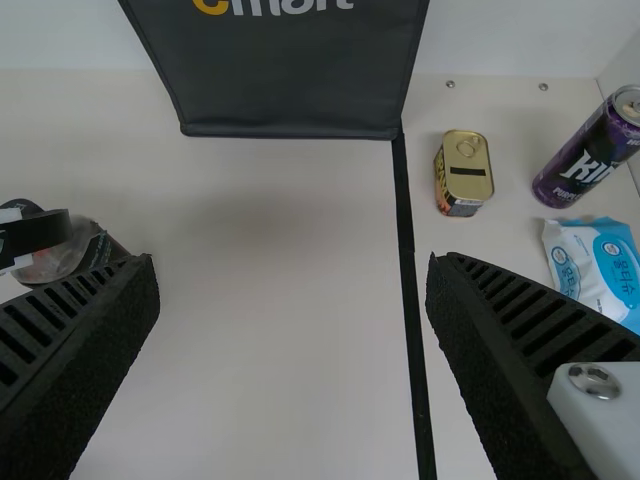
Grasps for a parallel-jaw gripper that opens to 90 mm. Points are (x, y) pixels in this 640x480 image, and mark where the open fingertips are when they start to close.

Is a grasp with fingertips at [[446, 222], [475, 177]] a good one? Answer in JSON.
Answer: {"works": false, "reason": "finger_hits_object"}

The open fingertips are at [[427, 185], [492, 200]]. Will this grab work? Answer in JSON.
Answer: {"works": true}

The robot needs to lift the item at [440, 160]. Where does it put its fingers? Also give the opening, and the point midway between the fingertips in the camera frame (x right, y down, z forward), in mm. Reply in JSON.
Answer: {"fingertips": [[426, 183], [493, 199]], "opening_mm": 84, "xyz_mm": [173, -60, 488]}

